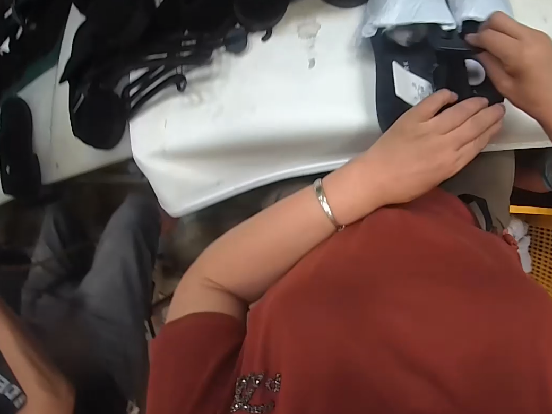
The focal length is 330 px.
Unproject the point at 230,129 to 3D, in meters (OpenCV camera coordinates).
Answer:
(-0.064, -0.104, 0.436)

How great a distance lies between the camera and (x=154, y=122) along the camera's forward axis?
456 millimetres

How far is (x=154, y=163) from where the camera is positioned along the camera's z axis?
471mm

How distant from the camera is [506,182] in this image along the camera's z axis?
476mm

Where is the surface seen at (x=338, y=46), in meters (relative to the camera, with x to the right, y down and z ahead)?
(0.073, -0.214, 0.393)

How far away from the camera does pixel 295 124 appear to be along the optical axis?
1.378ft

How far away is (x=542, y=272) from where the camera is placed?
0.847 metres

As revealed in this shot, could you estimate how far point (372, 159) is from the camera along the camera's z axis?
0.315 metres

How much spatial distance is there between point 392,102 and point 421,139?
107 mm

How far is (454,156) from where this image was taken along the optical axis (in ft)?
0.909

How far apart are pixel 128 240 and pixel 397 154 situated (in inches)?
21.91

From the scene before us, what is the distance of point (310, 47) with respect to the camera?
40.3cm

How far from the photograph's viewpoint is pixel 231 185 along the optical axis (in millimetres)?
480

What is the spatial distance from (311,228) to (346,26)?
27.7 centimetres

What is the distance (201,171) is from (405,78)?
0.301m

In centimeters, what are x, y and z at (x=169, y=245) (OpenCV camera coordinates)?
(-49.4, 16.4, 143.1)
